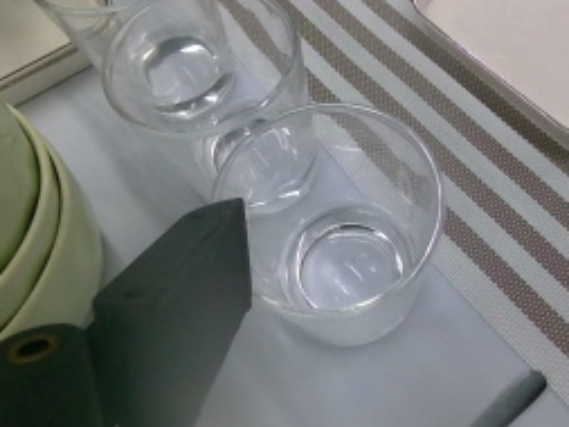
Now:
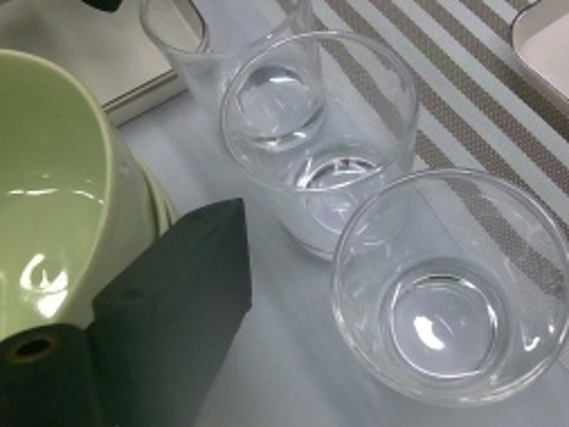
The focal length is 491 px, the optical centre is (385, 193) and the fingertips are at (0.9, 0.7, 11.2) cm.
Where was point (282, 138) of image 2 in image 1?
[191, 106]
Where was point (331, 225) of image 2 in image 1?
[244, 184]
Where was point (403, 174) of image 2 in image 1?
[290, 107]
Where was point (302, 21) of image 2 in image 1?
out of view
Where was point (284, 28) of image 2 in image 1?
out of view
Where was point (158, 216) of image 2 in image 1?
[40, 171]
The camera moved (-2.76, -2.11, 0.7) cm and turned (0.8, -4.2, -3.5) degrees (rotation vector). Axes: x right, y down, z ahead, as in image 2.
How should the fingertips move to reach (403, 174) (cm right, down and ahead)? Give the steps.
Same point in image 1: (290, 107)
Lens distortion: small
Without the rotation = (290, 107) rotated by (-0.8, 4.2, 3.5) degrees = (332, 110)
Disparity in x = 332 - 403 = -71 px
Pixels from centre = 332 - 385 = -53 px
Depth = (focal length × move right - pixels from centre × move ahead) / disparity = (491 × (-2.76) - (-53) × 0.7) / (-71) = (-1355.16 - (-37.1)) / (-71) = -1318.06 / (-71) = 18.6 cm
Right of the camera = (x - centre x) × depth / focal length = (403 - 385) × 18.6 / 491 = 0.7 cm
Down from the camera = (y - centre y) × depth / focal length = (174 - 193) × 18.6 / 491 = -0.7 cm
From the fingertips = (right, down, depth) - fingertips = (0.7, -0.7, 18.6) - (0.9, 0.7, 11.2) = (-0.2, -1.4, 7.4) cm
Between the fingers? no
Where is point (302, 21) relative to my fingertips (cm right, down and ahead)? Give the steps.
Same point in image 1: out of view, so can't triangulate
Depth ≈ 20.8 cm
Right of the camera = (x - centre x) × depth / focal length = (302 - 385) × 20.8 / 491 = -3.5 cm
Down from the camera = (y - centre y) × depth / focal length = (21 - 193) × 20.8 / 491 = -7.3 cm
From the fingertips = (right, down, depth) - fingertips = (-3.5, -7.3, 20.8) - (0.9, 0.7, 11.2) = (-4.4, -8.0, 9.6) cm
Between the fingers? no
